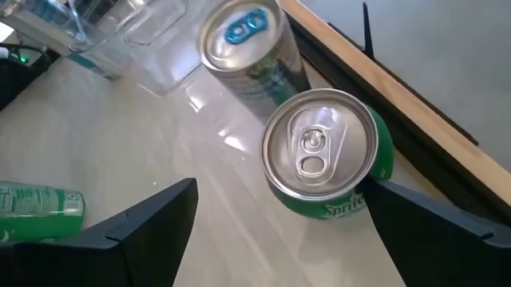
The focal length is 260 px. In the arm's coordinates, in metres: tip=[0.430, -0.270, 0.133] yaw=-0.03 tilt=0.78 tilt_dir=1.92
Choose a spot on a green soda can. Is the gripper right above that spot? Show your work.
Green soda can: pixel (41, 210)
Spot straight below the gripper: (288, 190)
Error right in the image ≈ -0.281 m
Error up in the image ≈ 0.007 m, ignoring height (the point only appears below the landing spot because of the viewpoint)
Image right, in the arm's axes = (cos(yaw), sin(yaw)) = (cos(-0.03), sin(-0.03)) = (1.000, -0.030)
Image up, in the arm's axes = (-sin(yaw), cos(yaw)) = (0.030, 1.000)
Move = error right · image right + error up · image up = -0.281 · (1.000, -0.030) + 0.007 · (0.030, 1.000) = (-0.281, 0.015) m
Target = tip + move = (0.430, -0.270) + (-0.281, 0.015) = (0.149, -0.255) m
Distance to move = √((-0.281)² + 0.015²) = 0.281 m
Lined up (within 0.02 m)? 0.281 ≥ 0.02, so no
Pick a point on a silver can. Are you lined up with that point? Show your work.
Silver can: pixel (249, 53)
Spot straight below the gripper: (288, 190)
Error right in the image ≈ -0.014 m
Error up in the image ≈ 0.068 m
Image right, in the arm's axes = (cos(yaw), sin(yaw)) = (cos(-0.03), sin(-0.03)) = (1.000, -0.030)
Image up, in the arm's axes = (-sin(yaw), cos(yaw)) = (0.030, 1.000)
Move = error right · image right + error up · image up = -0.014 · (1.000, -0.030) + 0.068 · (0.030, 1.000) = (-0.012, 0.068) m
Target = tip + move = (0.430, -0.270) + (-0.012, 0.068) = (0.418, -0.202) m
Distance to move = √((-0.012)² + 0.068²) = 0.069 m
Lined up (within 0.02 m)? 0.069 ≥ 0.02, so no
